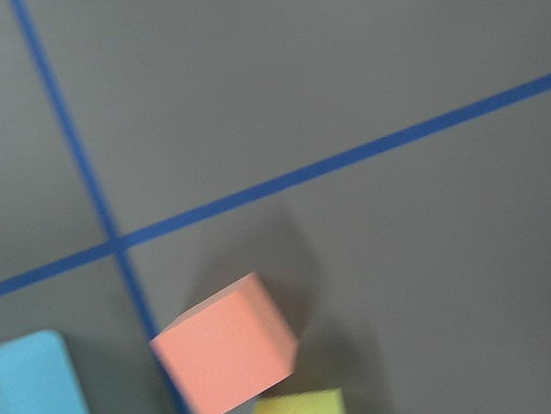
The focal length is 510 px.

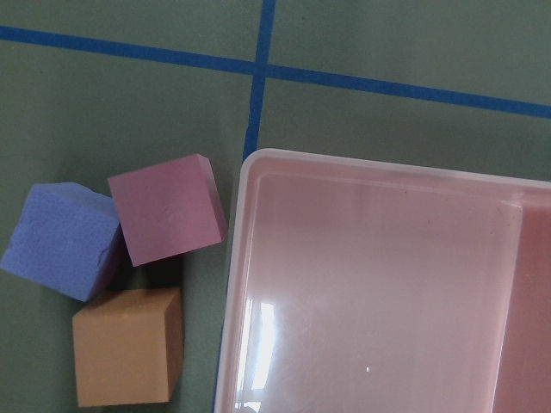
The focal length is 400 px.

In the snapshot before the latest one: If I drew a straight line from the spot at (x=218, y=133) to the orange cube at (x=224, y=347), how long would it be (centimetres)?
Estimated: 14.4 cm.
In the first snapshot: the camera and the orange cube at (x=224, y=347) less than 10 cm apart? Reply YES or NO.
NO
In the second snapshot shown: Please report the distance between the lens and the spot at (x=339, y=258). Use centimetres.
It's 31.8 cm away.
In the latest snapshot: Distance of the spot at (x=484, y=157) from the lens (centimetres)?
About 32.0 cm.
